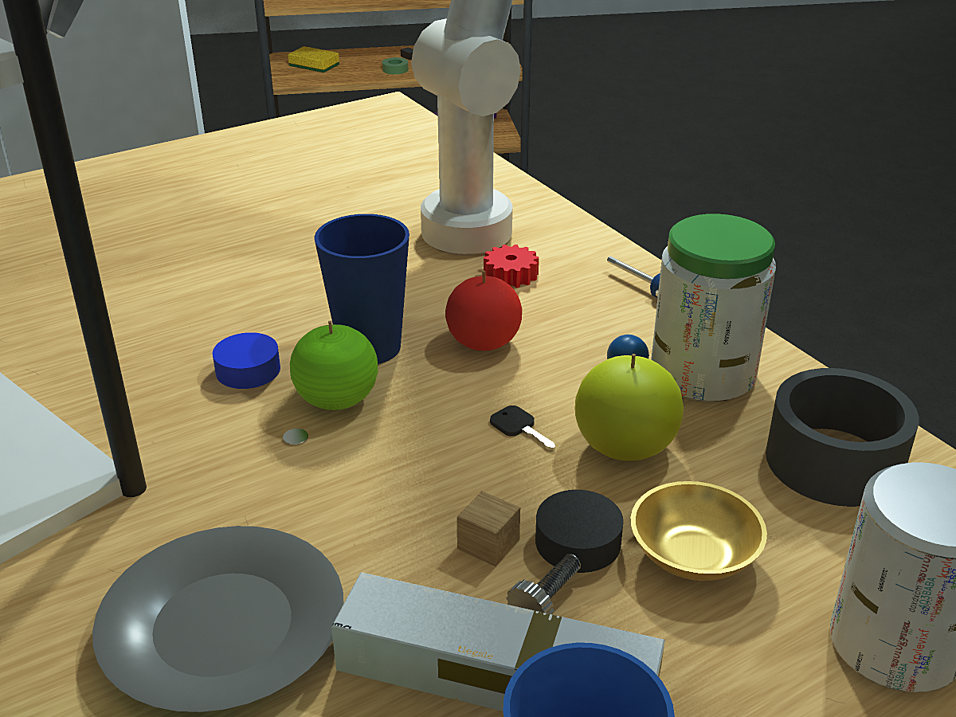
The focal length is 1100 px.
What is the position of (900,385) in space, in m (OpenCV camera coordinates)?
(0.810, 0.051, 2.116)

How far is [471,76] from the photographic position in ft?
3.046

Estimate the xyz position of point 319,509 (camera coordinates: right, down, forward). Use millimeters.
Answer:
(-106, 101, 737)

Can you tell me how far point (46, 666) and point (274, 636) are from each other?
12.9cm

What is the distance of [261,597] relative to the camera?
2.187 feet

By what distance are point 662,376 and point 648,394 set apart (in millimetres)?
22

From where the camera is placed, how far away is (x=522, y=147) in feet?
8.490

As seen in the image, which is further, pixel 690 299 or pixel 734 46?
pixel 734 46

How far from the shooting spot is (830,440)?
2.366 ft

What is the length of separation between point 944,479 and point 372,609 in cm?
31.9

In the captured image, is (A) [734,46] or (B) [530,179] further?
(A) [734,46]

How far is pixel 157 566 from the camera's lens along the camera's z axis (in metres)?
0.676

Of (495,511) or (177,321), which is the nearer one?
(495,511)

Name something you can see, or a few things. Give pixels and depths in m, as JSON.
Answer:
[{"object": "cap", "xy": [579, 529], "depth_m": 0.691}, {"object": "key", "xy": [518, 424], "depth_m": 0.808}]

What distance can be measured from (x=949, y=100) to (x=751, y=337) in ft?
9.564

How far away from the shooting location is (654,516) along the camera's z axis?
0.713 meters

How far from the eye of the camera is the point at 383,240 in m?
0.875

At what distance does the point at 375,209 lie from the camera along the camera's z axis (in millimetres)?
1105
